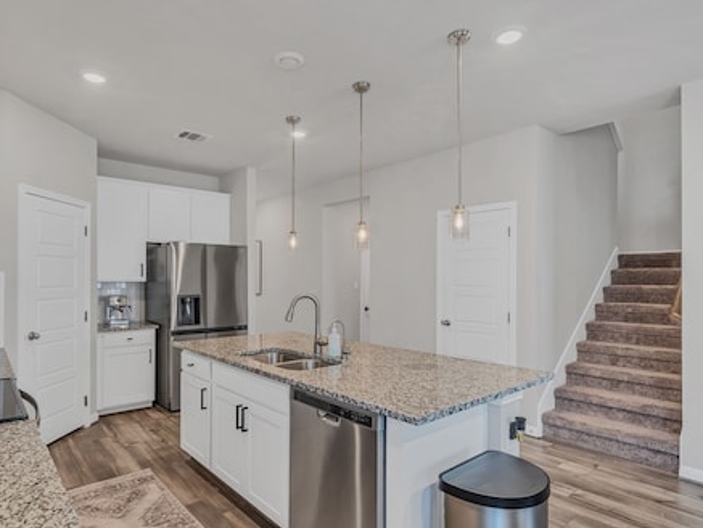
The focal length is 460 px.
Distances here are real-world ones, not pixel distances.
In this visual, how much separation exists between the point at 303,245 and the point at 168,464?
3.87 metres

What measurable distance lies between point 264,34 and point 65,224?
7.94 ft

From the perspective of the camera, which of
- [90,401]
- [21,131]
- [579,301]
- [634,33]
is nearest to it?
[634,33]

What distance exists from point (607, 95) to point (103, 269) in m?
4.51

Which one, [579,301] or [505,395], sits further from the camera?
[579,301]

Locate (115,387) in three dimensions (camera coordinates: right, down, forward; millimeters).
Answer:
(-2287, 1187, 4230)

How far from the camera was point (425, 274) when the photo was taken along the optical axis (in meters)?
4.74

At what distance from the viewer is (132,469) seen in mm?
3053

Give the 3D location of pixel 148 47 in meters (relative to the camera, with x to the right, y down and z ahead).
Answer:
(-1.12, -1.19, 2.46)

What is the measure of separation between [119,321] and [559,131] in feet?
15.1

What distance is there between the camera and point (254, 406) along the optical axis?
2.42m

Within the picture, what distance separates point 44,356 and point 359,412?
2815mm

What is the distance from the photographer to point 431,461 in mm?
1845

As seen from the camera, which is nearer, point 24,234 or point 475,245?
point 24,234

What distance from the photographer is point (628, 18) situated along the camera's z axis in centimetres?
235

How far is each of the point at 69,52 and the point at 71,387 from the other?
264cm

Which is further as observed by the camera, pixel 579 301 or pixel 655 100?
pixel 579 301

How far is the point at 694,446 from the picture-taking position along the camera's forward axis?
3.14 meters

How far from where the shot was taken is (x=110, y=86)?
2937 mm

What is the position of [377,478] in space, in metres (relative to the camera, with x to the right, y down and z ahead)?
(0.09, 0.84, 1.78)

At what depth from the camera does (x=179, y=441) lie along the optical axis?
3.58 metres

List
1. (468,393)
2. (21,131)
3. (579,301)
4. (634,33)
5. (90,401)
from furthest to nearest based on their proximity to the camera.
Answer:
1. (579,301)
2. (90,401)
3. (21,131)
4. (634,33)
5. (468,393)

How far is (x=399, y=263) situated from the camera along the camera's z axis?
5022mm
